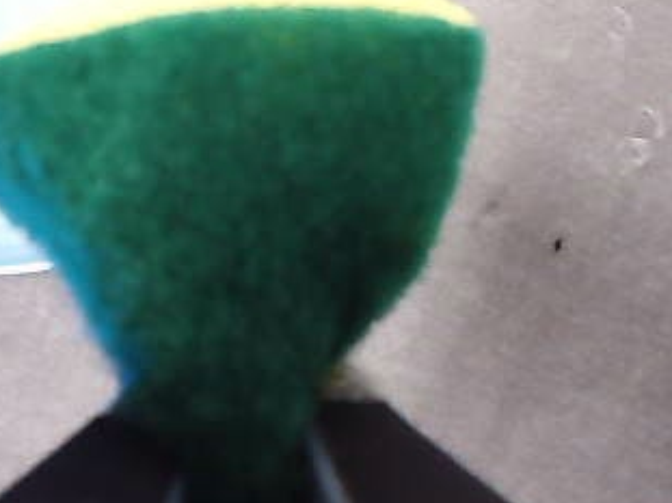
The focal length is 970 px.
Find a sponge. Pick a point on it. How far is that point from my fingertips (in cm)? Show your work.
Where the fingertips would meet: at (243, 329), depth ~ 13.4 cm
Sponge: at (230, 154), depth ~ 8.8 cm
Forward = object depth - fingertip depth = 8.8 - 13.4 = -4.6 cm
Right of the fingertips ~ -0.1 cm
Down from the fingertips ~ -2.5 cm
Straight-line distance = sqrt(forward**2 + right**2 + down**2) = sqrt((-4.6)**2 + (-0.1)**2 + (-2.5)**2) = 5.2 cm
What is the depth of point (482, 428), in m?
0.296
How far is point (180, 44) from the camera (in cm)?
8.9
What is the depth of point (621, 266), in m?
0.316
